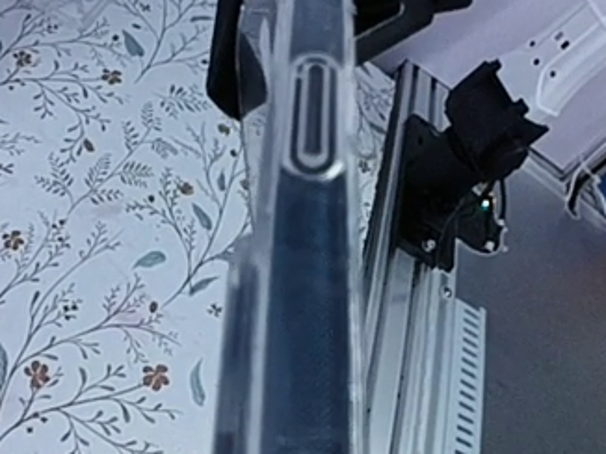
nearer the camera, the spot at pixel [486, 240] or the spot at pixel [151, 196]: spot at pixel [151, 196]
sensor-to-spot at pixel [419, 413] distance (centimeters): 47.1
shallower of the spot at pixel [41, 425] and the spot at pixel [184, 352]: spot at pixel [41, 425]
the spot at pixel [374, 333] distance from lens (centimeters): 49.7
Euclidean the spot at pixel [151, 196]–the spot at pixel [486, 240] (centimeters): 35.9
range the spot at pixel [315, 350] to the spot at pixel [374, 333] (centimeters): 45.4
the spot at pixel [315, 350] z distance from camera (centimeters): 5.3
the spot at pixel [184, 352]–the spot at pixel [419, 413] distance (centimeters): 19.1
